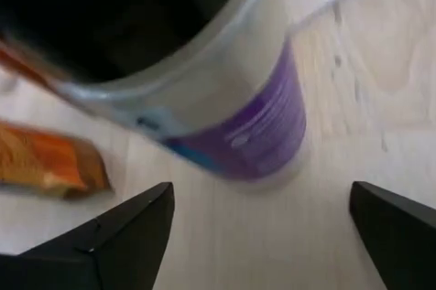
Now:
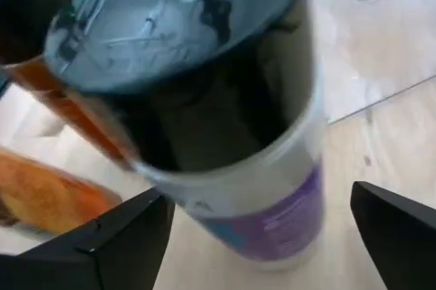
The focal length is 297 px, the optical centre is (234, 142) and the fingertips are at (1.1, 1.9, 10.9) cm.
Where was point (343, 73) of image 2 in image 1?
out of view
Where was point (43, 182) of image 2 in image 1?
out of view
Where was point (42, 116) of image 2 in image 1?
out of view
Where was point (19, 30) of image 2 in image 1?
out of view
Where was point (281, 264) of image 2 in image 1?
[266, 183]
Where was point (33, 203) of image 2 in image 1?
out of view
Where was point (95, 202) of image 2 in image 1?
[61, 149]
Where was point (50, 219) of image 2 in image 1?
[6, 169]
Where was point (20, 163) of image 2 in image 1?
out of view
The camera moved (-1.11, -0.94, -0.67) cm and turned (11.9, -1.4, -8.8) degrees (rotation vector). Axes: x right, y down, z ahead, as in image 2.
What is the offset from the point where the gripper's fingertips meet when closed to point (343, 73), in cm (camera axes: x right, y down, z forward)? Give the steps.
Match in image 1: out of view, so can't triangulate
Depth: about 16.8 cm
Right of the camera = (x - centre x) * depth / focal length = (343 - 234) * 16.8 / 297 = 6.2 cm
Down from the camera = (y - centre y) * depth / focal length = (73 - 142) * 16.8 / 297 = -3.9 cm
Offset = (right, down, depth) - fingertips = (6.2, -3.9, 16.8) - (1.1, 1.9, 10.9) = (5.1, -5.8, 5.9) cm
Is that point where the fingertips would close? no
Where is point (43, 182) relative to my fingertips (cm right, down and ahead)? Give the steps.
Match in image 1: out of view, so can't triangulate
Depth: about 10.4 cm
Right of the camera = (x - centre x) * depth / focal length = (43 - 234) * 10.4 / 297 = -6.7 cm
Down from the camera = (y - centre y) * depth / focal length = (182 - 142) * 10.4 / 297 = 1.4 cm
Offset = (right, down, depth) - fingertips = (-6.7, 1.4, 10.4) - (1.1, 1.9, 10.9) = (-7.8, -0.5, -0.5) cm
Is that point where the fingertips would close? no
